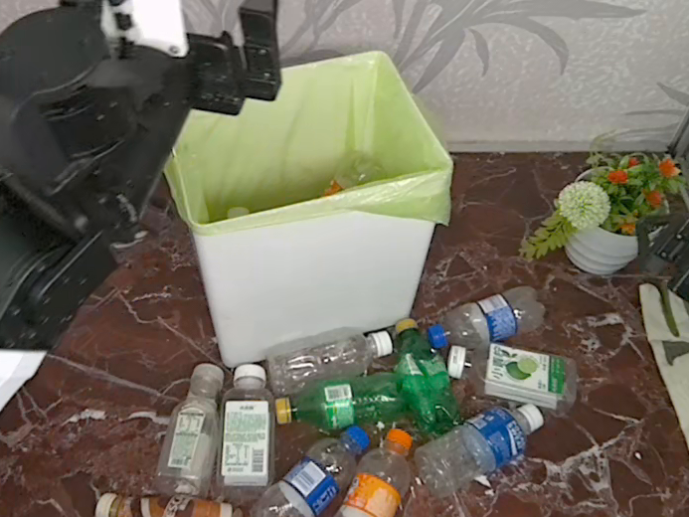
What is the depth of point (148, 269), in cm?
108.5
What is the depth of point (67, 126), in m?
0.36
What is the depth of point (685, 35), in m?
1.13
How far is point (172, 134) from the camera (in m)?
0.43
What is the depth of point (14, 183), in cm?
40.6
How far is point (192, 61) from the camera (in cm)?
45.1
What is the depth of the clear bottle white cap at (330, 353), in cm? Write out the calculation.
Edge pixels: (266, 372), (394, 334)
True span ≈ 17.5 cm
Span in pixels = sqrt((394 - 266)^2 + (372 - 334)^2) = 134 px
Focal length ≈ 730 px
Distance = focal length * true span / span in pixels = 730 * 17.5 / 134 = 95.3 cm
